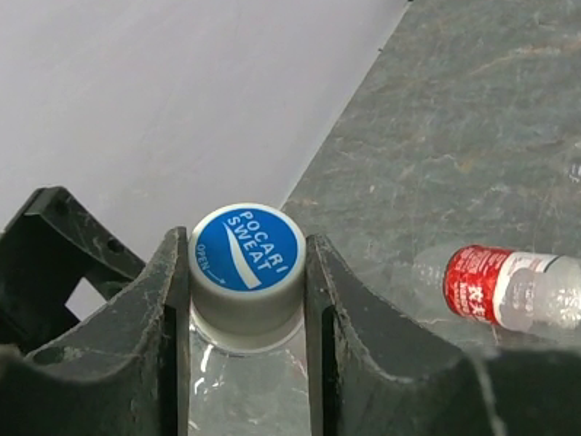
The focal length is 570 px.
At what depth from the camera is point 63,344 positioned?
81 mm

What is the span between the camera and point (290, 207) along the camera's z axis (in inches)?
31.93

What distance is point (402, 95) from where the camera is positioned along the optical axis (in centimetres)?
74.9

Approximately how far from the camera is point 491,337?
1.660 ft

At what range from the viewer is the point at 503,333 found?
0.499 metres

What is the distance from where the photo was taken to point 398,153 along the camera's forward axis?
0.700 m

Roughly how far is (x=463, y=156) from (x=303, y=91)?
0.328m

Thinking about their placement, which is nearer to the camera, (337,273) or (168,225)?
(337,273)

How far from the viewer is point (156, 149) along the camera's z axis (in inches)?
31.06

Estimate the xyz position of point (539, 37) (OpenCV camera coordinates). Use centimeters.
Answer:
(27.3, -19.8, 62.4)

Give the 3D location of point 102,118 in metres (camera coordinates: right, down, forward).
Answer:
(-0.251, -0.132, 0.741)

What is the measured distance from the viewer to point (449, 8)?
764 millimetres

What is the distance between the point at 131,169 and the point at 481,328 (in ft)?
1.631

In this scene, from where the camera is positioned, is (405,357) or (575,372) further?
(405,357)

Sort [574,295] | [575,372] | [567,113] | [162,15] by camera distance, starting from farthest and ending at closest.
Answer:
[162,15] > [567,113] > [574,295] > [575,372]

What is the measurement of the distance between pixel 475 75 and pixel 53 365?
2.211 feet

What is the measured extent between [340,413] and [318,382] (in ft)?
0.076

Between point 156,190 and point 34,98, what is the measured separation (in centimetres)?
20.6

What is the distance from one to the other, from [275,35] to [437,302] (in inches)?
18.37

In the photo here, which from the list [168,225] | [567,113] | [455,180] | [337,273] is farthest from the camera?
[168,225]

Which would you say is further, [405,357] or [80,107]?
[80,107]

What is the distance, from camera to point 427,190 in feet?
2.098

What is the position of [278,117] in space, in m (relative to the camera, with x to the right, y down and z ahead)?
(-0.018, -0.154, 0.866)
